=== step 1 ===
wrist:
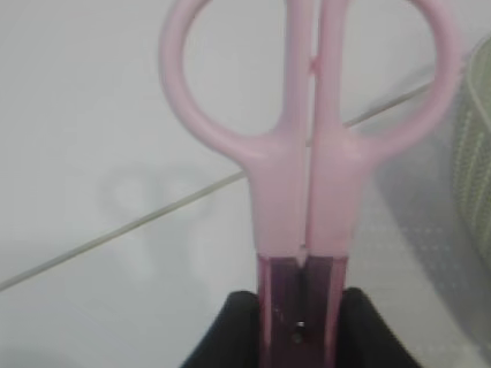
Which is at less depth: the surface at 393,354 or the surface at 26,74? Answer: surface at 393,354
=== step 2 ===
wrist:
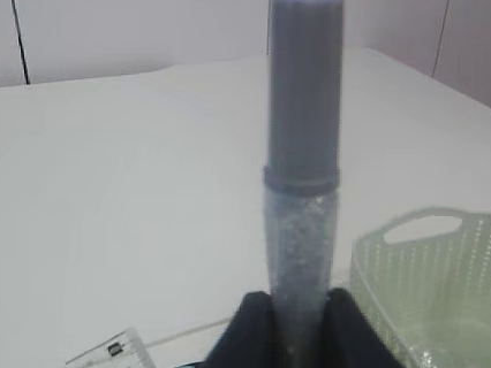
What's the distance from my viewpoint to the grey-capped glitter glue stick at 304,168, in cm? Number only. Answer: 9.6
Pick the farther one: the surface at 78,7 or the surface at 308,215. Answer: surface at 78,7
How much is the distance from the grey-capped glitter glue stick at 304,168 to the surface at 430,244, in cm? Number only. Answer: 35.3
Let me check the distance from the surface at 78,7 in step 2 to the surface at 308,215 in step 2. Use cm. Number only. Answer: 86.8
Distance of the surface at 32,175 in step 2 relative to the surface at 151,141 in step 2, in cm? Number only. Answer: 14.3
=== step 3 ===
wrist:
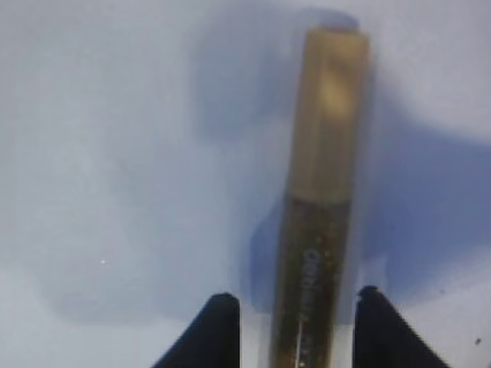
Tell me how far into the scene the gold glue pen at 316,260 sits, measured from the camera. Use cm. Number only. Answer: 11.5
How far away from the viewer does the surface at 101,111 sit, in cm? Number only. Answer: 11.8
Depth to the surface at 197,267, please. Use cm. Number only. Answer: 13.0
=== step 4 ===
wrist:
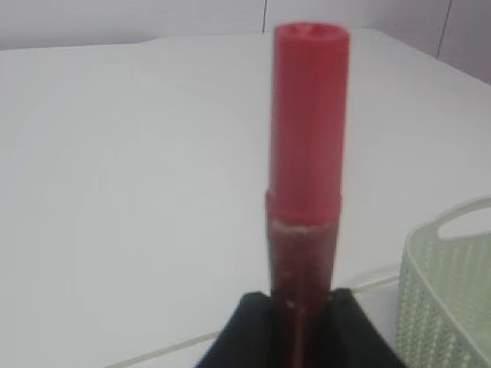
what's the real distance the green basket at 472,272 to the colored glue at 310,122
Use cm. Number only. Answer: 29.8
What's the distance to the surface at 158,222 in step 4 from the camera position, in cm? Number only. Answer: 45.9
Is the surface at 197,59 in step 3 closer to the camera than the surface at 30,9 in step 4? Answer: Yes.
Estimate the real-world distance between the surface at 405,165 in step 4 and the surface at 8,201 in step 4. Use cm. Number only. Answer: 36.8
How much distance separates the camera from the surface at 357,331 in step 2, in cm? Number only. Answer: 9.7
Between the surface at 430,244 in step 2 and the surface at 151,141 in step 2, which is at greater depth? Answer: surface at 151,141 in step 2
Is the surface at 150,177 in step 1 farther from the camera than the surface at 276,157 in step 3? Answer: Yes.
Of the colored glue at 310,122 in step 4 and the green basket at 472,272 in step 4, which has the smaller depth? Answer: colored glue
